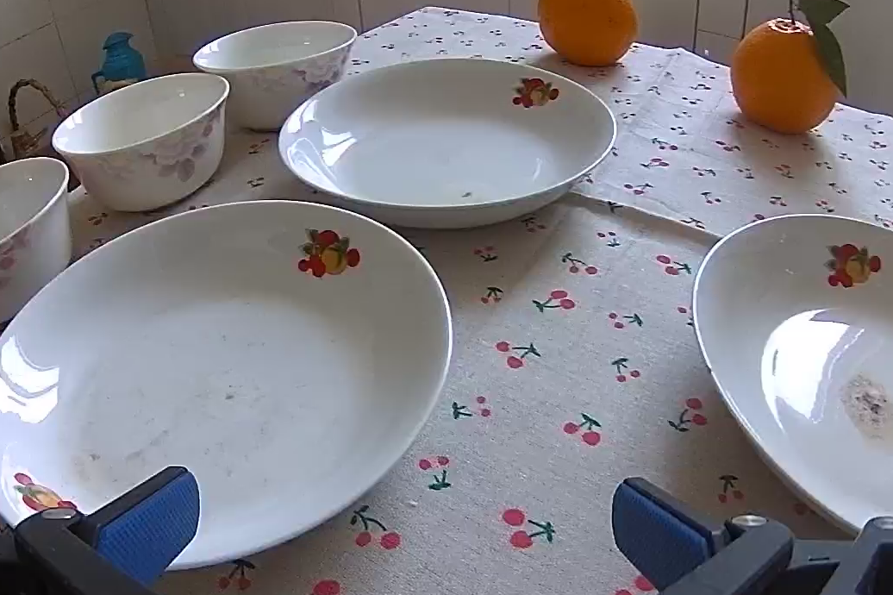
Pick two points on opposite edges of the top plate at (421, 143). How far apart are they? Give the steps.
Real size ≈ 17.8 cm
Edges: (280, 142), (613, 142)
Apparent size = 613 - 280 = 333 px
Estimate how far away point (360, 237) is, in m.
0.27
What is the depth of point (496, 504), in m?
0.20
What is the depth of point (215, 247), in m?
0.28
